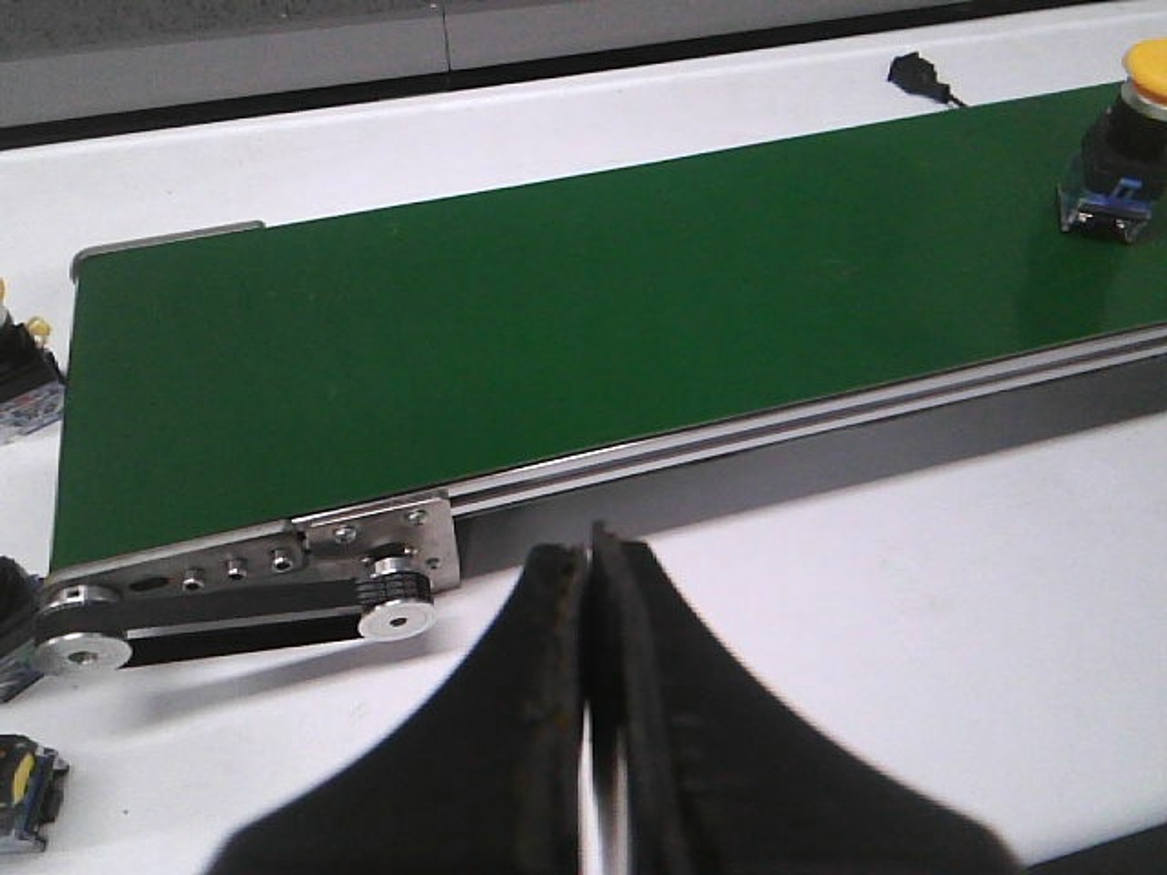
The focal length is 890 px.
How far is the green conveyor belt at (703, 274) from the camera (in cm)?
36.6
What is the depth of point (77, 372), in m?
0.340
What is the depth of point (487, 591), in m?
0.363
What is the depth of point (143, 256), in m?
0.377
